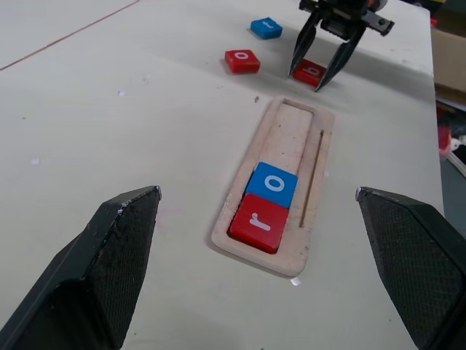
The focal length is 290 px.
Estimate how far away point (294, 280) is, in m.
0.165
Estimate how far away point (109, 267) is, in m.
0.065
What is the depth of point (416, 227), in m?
0.071
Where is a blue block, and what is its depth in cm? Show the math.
Position in the image: (267, 28)
Edges: (250, 30), (281, 27)
Size in the image = √((281 - 250)² + (30 - 27)²) = 31 px
True size ≈ 3.8 cm
Distance = focal length · true size / size in the image = 290 · 3.8 / 31 = 35.5 cm
